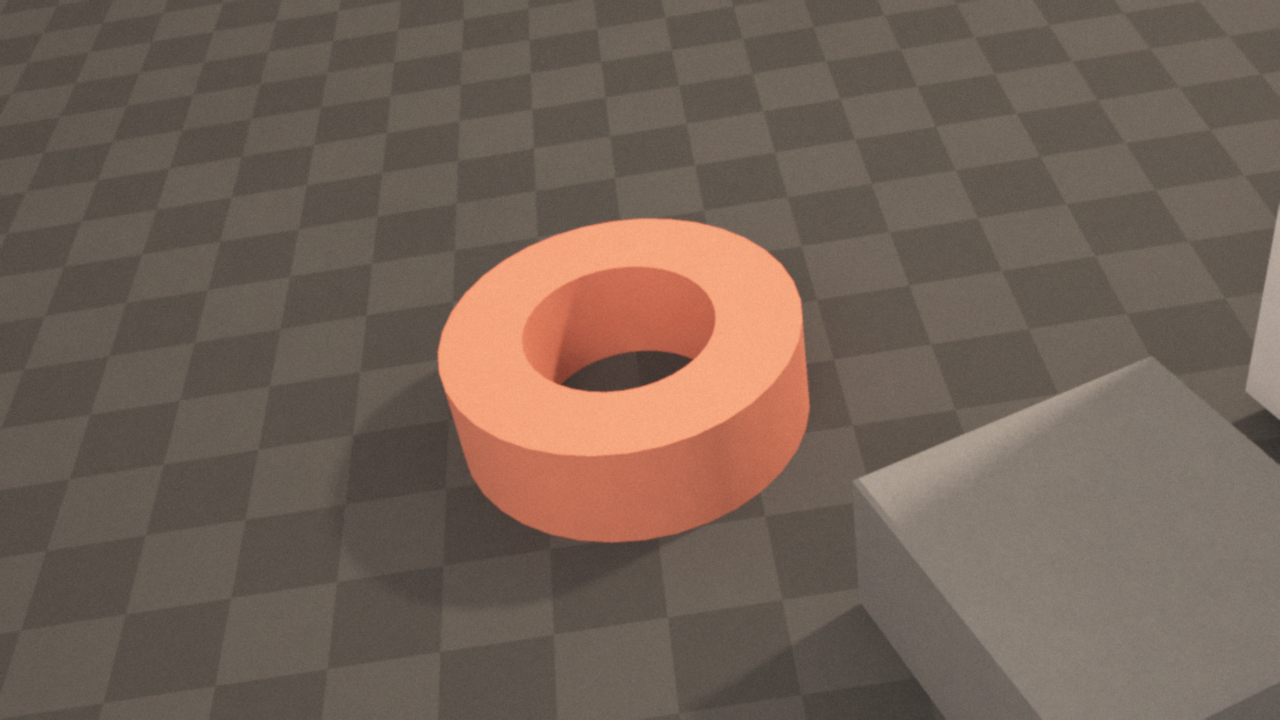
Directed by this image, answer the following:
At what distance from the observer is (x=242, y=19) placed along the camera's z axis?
1.266 ft

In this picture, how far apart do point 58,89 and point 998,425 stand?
277 millimetres

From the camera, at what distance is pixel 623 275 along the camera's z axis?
0.246m

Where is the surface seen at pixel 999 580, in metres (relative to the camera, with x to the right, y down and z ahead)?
(0.044, 0.027, 0.174)

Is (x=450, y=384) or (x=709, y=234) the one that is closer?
(x=450, y=384)

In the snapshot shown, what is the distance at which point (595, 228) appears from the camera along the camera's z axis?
0.255 metres

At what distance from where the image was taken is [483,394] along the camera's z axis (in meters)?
0.225

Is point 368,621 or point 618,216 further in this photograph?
point 618,216

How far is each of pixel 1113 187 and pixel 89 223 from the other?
21.7 centimetres

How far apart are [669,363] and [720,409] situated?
40mm

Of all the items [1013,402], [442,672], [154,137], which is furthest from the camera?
[154,137]

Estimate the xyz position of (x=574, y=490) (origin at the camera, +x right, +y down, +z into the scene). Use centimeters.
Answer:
(-1.0, 2.0, 21.7)

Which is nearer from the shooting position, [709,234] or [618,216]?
[709,234]

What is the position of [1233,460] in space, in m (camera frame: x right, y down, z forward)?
(0.076, 0.013, 0.184)

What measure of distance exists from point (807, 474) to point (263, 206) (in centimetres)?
14.7

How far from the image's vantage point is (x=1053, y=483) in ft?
0.607

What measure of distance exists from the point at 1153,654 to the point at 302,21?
0.290 m

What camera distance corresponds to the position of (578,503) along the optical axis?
0.219 metres

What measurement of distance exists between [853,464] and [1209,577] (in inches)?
2.68

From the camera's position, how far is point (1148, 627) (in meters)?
0.166

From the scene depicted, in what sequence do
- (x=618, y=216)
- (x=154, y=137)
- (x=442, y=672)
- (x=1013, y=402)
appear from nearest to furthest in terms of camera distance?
(x=442, y=672)
(x=1013, y=402)
(x=618, y=216)
(x=154, y=137)

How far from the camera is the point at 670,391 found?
0.219 metres

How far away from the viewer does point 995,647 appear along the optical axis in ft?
0.548
